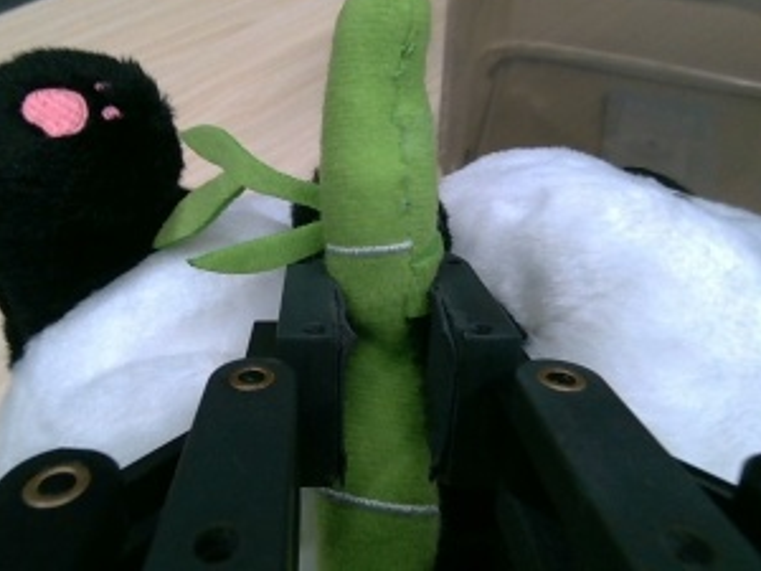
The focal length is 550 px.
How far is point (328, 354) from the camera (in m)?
0.078
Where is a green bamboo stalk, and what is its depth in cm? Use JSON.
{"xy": [374, 153], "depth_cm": 8.8}
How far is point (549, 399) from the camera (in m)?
0.067
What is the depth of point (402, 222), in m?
0.089
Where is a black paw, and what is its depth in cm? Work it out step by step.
Pixel: (62, 178)
Endpoints: (21, 56), (109, 281)
Size in the image = √((109 - 21)² + (281 - 56)²) = 242 px
Actual size ≈ 4.6 cm
Depth = focal length × actual size / size in the image = 550 × 4.6 / 242 = 10.5 cm
